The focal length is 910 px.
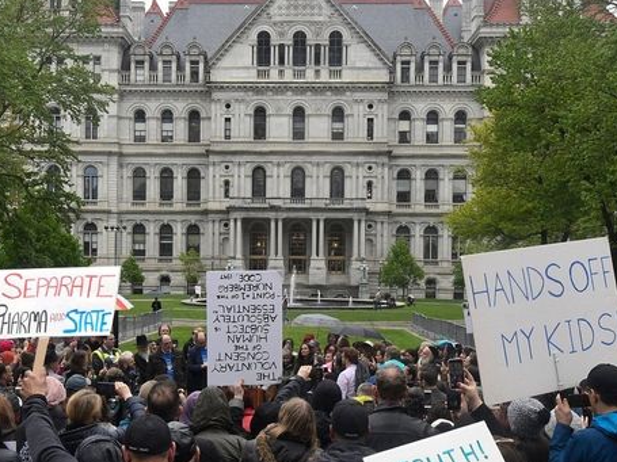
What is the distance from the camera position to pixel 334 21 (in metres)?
67.7

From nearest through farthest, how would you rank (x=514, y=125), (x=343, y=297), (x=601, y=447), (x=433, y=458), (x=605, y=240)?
(x=433, y=458)
(x=601, y=447)
(x=605, y=240)
(x=514, y=125)
(x=343, y=297)

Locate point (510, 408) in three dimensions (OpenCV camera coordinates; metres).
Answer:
(1.30, 1.14, 5.93)

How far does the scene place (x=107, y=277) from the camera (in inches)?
297

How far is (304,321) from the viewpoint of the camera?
83.8 feet

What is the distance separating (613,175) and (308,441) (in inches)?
816

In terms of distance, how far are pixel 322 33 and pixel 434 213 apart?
16.0 meters

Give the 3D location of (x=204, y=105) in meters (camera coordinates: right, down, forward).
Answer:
(-7.97, -9.62, 69.59)

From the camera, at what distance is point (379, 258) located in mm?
69040

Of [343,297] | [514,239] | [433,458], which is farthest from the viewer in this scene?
[343,297]

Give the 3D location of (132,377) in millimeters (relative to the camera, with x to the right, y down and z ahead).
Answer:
(-2337, 1942, 12007)

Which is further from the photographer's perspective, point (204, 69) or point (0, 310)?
point (204, 69)

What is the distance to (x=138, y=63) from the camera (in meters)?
69.4

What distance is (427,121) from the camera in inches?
2767

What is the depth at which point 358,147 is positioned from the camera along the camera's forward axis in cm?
6833

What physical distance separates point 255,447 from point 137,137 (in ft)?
217

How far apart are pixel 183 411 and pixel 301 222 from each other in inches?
2437

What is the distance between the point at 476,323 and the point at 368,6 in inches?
2759

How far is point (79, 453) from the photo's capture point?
5.27 metres

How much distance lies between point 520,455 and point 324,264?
6243 centimetres

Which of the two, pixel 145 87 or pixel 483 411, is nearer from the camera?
pixel 483 411

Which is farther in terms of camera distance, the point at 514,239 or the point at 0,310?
the point at 514,239

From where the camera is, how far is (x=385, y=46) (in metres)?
71.7
